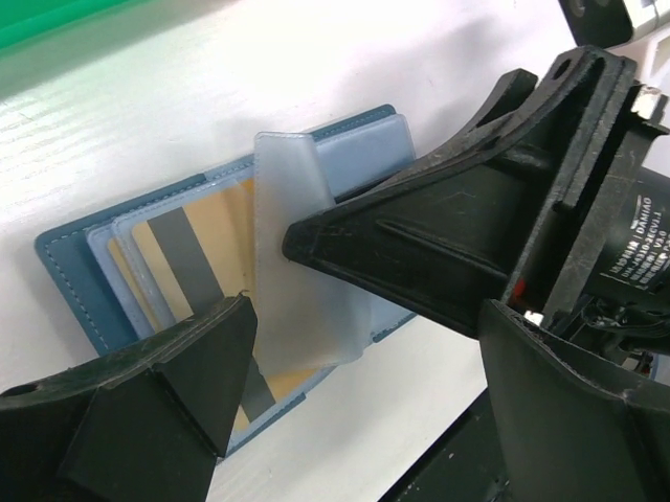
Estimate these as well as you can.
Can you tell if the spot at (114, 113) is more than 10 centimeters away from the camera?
yes
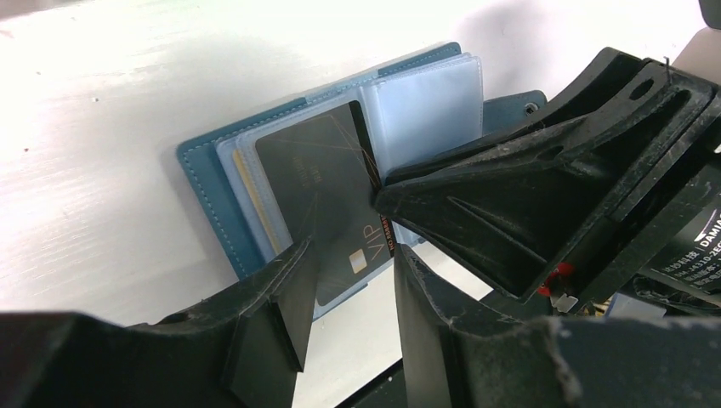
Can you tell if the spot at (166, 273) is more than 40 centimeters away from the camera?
no
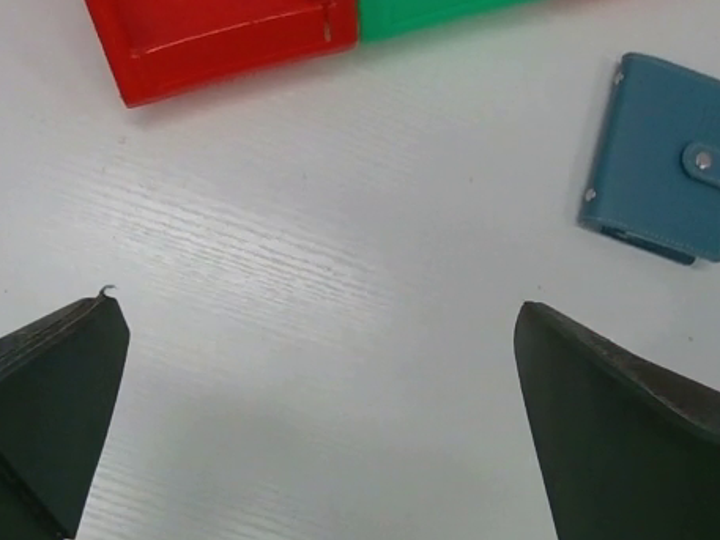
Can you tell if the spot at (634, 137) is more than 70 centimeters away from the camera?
no
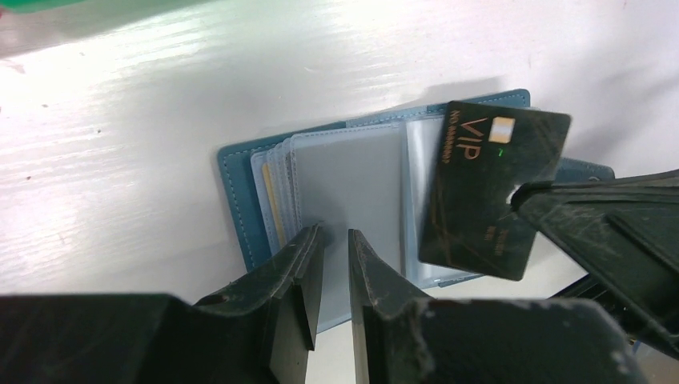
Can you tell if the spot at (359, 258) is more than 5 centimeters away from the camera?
yes
